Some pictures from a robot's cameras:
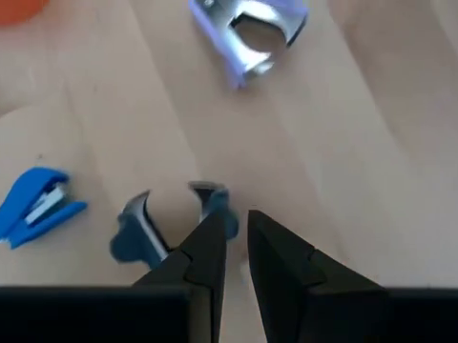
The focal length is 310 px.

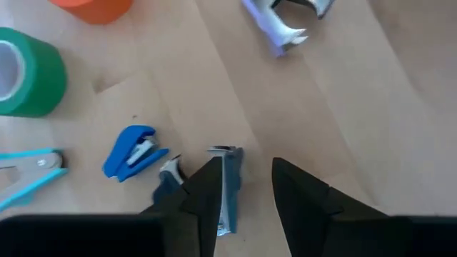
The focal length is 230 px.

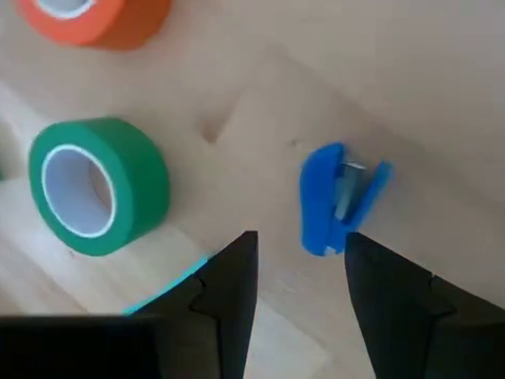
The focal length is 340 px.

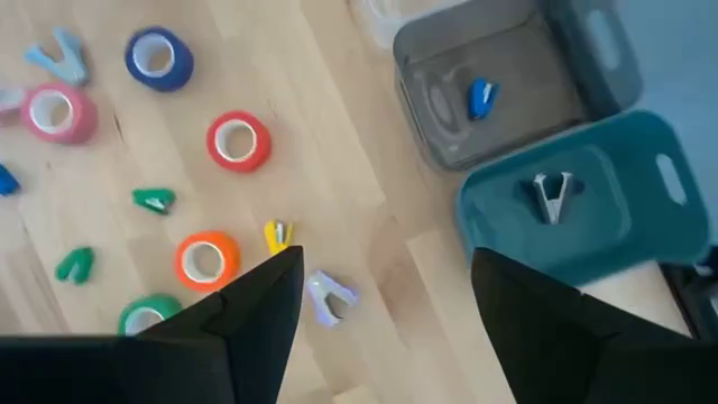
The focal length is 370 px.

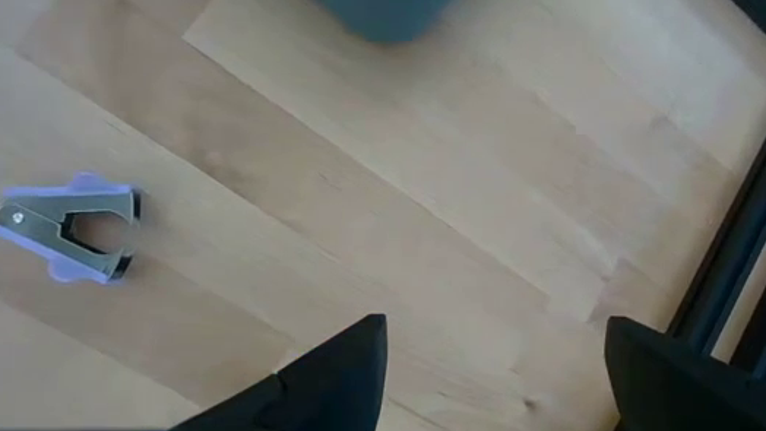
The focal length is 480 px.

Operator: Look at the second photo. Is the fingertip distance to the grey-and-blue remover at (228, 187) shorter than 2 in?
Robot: yes
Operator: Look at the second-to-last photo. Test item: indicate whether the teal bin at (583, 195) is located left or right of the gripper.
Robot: right
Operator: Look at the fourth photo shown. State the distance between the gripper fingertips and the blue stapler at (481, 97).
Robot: about 12.6 in
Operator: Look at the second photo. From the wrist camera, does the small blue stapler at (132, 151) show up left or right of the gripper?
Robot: left
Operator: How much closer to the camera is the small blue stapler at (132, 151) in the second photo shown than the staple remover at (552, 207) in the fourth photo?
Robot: 9.0 in
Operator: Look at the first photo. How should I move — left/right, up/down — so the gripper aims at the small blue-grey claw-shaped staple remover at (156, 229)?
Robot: left: 1.4 in, down: 0.9 in
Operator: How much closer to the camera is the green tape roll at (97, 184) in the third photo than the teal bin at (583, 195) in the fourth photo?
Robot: 8.7 in
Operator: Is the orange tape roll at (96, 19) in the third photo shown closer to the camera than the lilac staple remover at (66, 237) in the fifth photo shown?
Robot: yes
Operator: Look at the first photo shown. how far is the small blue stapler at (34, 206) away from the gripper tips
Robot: about 3.7 in
